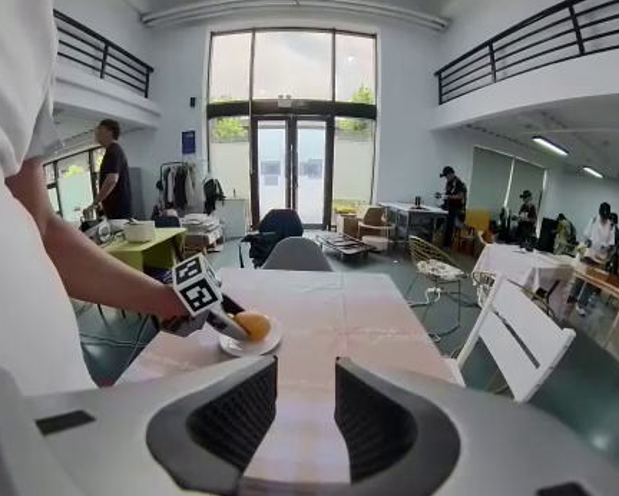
Input: How far away from the viewer does the surface at <215, 214> sit? Report lengths in centimetres.
Output: 412.7cm
Input: How far away from the viewer does the surface at <370, 245> sit? Report lengths in centimetres.
Output: 333.8cm
Input: How far away from the viewer does the surface at <474, 336> sit? Report lengths in centimetres.
Output: 67.6cm
Input: How far away from the viewer does the surface at <403, 224> sit? Report lengths in centimetres.
Output: 338.3cm
